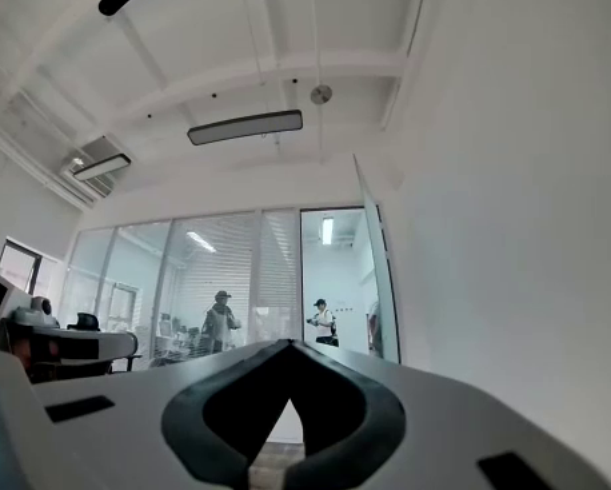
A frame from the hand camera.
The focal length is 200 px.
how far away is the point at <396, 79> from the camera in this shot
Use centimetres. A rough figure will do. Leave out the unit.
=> 197
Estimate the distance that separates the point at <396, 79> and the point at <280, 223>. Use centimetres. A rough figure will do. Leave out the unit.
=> 233
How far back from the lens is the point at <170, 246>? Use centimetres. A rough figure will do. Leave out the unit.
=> 221
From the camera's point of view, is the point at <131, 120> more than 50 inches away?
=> Yes.
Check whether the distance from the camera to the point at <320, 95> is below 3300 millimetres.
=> Yes.
